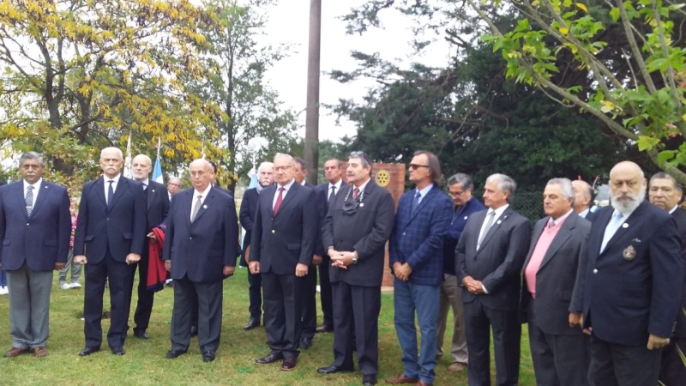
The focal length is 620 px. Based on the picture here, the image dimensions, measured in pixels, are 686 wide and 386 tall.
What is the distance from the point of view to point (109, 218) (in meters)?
6.59

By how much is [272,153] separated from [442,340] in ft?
76.8

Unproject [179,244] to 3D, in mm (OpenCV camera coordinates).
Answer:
(-1700, 540, 6496)

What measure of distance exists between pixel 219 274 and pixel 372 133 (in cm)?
696

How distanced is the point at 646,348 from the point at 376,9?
32.1 ft

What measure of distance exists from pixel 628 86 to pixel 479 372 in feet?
26.5

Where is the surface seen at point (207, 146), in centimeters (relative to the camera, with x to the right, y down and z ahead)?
(-359, -124, 1650)

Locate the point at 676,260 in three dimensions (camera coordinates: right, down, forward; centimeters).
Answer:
(207, 42, 388)

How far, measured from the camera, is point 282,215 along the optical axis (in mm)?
6398

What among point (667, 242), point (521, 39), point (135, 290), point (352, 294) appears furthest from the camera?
point (135, 290)

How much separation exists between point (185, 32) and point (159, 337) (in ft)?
32.6

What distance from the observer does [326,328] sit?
7.92 meters

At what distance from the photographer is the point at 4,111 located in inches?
589

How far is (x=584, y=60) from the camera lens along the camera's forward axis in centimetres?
449

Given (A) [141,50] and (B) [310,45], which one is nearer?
(B) [310,45]

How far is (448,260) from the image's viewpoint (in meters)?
6.32

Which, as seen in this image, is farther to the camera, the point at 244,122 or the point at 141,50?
the point at 244,122

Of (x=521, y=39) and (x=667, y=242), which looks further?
(x=521, y=39)

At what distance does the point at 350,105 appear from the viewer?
13438mm

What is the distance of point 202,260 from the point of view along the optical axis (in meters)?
6.43

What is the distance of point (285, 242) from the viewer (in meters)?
6.36

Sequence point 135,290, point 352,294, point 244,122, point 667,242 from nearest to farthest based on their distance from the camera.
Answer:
point 667,242 < point 352,294 < point 135,290 < point 244,122

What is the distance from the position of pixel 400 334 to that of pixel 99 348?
10.6 ft
